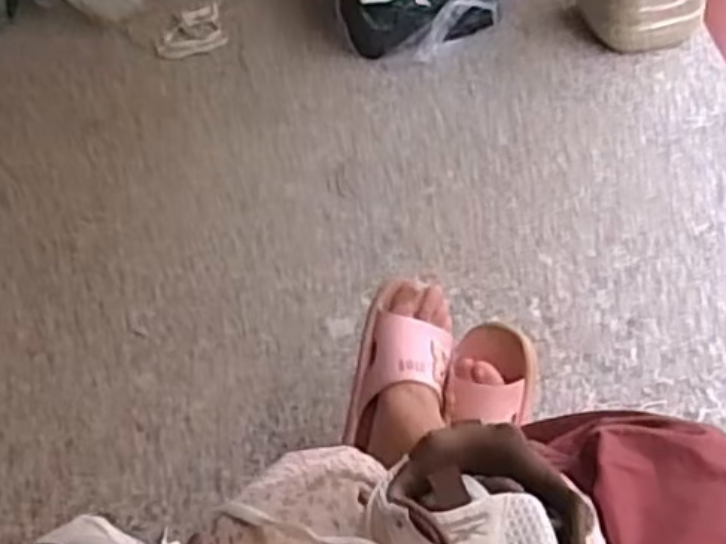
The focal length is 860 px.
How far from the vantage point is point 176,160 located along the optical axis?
1.346 m

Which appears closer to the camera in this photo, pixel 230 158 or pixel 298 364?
pixel 298 364

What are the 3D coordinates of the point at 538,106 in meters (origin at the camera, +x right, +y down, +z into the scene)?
(0.272, -0.254, 1.334)

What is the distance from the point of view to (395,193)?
48.74 inches

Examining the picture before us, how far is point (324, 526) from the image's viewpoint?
1.450 feet

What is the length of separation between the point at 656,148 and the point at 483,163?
248 millimetres

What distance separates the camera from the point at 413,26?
4.738 ft

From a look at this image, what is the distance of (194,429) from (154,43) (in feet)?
2.810

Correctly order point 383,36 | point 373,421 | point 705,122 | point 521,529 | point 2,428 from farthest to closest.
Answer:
point 383,36 → point 705,122 → point 2,428 → point 373,421 → point 521,529

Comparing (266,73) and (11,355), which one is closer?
(11,355)

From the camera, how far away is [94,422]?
101.8cm

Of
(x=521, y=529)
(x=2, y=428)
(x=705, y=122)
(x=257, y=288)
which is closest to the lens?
(x=521, y=529)

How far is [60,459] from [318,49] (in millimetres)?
839

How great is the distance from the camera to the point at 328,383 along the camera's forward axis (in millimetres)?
1013

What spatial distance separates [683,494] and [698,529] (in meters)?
0.019

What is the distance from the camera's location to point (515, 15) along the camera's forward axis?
1.523 m

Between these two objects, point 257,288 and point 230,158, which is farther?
point 230,158

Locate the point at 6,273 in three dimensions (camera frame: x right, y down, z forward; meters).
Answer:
(-0.497, 0.003, 1.224)

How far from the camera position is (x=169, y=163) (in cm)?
134.2

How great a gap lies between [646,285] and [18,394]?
2.582 feet

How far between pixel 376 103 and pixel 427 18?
0.182m

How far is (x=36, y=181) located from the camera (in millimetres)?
1351

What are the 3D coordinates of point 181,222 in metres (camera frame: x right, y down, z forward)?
(-0.259, -0.069, 1.244)
